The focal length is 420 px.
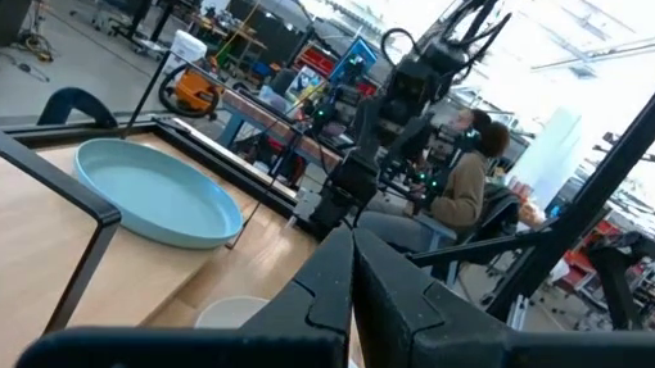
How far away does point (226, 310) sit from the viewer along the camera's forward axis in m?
0.423

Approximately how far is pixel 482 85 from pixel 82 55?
14.739ft

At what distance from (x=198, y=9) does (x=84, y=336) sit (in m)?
5.732

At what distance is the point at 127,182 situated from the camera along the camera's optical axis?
1.549 ft

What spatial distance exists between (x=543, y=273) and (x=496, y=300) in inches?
3.83

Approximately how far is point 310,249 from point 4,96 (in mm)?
2797

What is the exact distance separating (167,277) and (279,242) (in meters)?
0.307

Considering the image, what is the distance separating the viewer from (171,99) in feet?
14.966

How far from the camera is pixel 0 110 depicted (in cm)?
236.2

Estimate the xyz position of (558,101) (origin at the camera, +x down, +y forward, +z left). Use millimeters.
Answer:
(-985, 4984, -2749)

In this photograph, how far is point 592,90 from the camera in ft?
15.784

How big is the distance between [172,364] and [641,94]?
568.9cm

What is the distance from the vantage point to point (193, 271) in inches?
15.26

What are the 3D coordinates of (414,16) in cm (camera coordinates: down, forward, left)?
(-207.9, 510.0, -106.4)

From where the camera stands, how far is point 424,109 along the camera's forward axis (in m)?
0.591

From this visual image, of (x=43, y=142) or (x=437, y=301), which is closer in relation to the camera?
(x=437, y=301)

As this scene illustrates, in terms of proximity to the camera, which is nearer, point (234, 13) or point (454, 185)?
point (454, 185)

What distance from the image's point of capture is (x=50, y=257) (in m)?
0.299

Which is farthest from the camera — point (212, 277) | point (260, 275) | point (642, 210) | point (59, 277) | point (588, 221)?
point (642, 210)

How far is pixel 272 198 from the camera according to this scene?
2.591 ft

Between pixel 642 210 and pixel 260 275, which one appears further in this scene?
pixel 642 210

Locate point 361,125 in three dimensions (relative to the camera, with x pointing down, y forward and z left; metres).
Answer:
(-0.085, 0.599, -0.048)

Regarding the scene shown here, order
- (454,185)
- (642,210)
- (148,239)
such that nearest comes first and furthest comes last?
(148,239) < (454,185) < (642,210)
